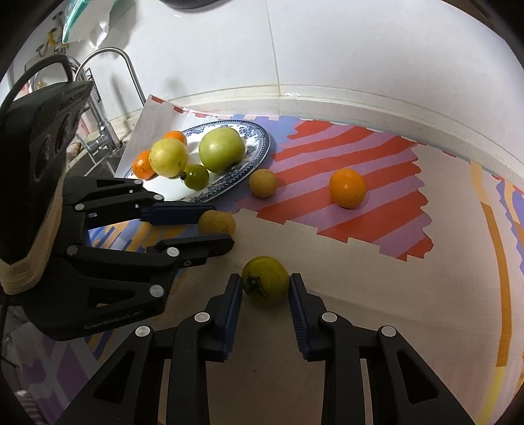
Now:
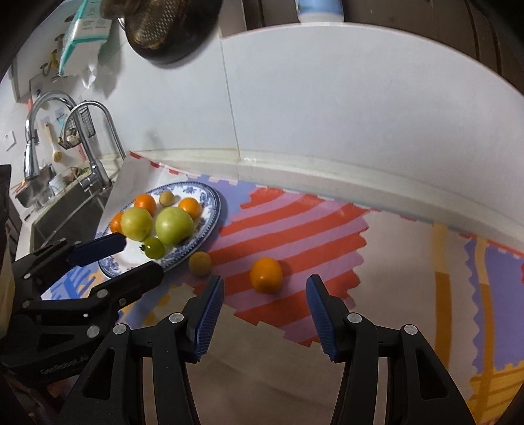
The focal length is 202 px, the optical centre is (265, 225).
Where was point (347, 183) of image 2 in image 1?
[395, 116]
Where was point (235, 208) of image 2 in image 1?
[282, 138]
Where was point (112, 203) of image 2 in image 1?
[131, 149]
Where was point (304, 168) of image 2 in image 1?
[351, 102]
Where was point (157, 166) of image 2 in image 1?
[181, 111]
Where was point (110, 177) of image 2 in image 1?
[121, 139]
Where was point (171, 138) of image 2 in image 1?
[197, 82]
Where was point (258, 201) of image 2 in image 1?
[306, 133]
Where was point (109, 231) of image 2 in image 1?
[131, 174]
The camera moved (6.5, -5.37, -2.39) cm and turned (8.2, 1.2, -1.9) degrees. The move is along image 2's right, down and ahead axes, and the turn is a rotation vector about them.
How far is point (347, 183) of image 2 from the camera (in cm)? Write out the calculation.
Match in image 1: (395, 116)
Lens distortion: too large to triangulate
Depth ≈ 24.2 cm
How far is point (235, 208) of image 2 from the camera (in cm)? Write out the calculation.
Match in image 1: (282, 138)
Lens distortion: too large to triangulate
Depth ≈ 28.9 cm
